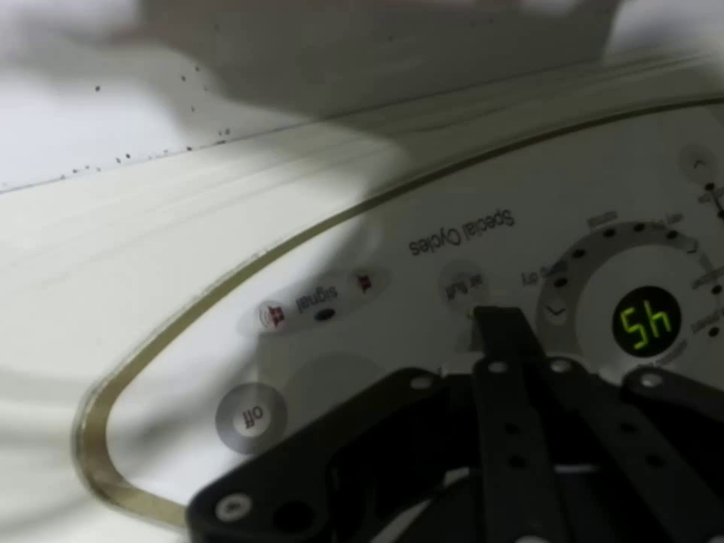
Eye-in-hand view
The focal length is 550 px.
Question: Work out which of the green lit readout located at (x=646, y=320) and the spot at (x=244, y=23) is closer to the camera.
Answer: the spot at (x=244, y=23)

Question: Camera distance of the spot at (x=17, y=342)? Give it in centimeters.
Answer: 14.5 cm

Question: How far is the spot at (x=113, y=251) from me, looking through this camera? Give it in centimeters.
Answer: 15.6 cm

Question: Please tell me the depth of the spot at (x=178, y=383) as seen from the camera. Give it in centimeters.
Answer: 15.4 cm

